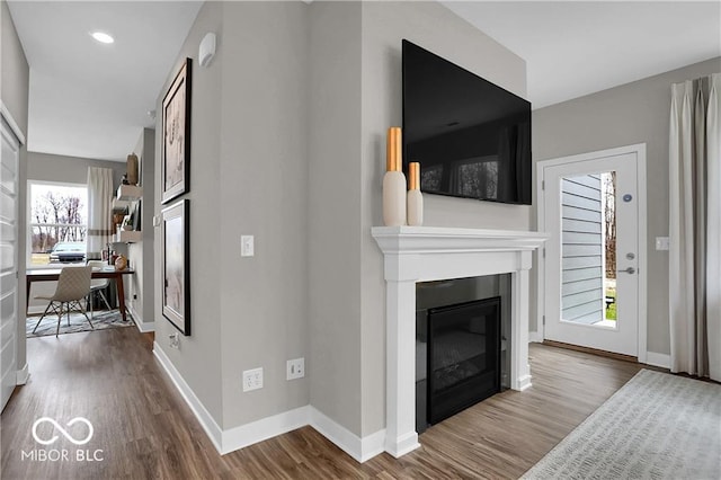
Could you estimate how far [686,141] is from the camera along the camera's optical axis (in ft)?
10.4

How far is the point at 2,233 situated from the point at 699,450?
4.37 m

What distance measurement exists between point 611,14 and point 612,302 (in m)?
2.59

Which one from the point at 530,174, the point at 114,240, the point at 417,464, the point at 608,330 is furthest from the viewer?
the point at 114,240

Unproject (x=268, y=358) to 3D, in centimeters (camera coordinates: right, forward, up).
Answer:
(-53, 216, -69)

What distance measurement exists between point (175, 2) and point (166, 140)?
1.15 m

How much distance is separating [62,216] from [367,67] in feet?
23.1

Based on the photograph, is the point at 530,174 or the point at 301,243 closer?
the point at 301,243

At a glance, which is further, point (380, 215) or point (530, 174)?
point (530, 174)

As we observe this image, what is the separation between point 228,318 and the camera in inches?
79.8

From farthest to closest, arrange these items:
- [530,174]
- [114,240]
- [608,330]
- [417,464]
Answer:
[114,240], [608,330], [530,174], [417,464]

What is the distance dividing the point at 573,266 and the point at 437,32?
287cm

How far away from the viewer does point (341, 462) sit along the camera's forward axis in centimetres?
190

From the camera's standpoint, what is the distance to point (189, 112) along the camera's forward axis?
2.53 metres

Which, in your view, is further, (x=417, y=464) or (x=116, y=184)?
(x=116, y=184)

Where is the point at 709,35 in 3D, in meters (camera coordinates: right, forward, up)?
(2.66, 2.85, 1.56)

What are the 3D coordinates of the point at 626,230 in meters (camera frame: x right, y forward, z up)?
(2.59, 3.63, 0.09)

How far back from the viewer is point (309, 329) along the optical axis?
2332mm

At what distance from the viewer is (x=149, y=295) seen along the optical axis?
4.65 metres

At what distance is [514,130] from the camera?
2.84 meters

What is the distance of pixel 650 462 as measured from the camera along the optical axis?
1.90 meters

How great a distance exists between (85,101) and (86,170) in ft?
10.7

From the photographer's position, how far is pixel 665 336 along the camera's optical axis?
3395 mm
